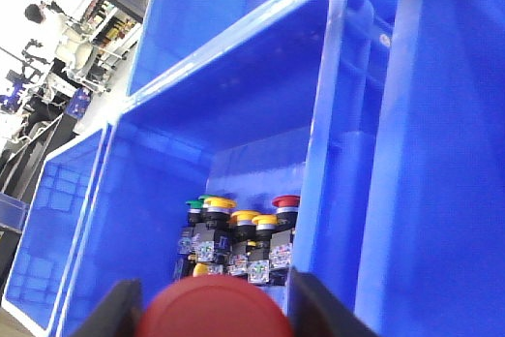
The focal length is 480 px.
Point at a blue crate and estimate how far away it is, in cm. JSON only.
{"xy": [36, 290], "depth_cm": 98.9}
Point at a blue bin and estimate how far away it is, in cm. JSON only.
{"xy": [437, 289], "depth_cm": 23.0}
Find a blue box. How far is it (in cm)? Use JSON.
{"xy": [221, 125], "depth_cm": 61.0}
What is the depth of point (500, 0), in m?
0.282
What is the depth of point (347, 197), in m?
0.280
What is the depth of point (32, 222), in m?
1.007
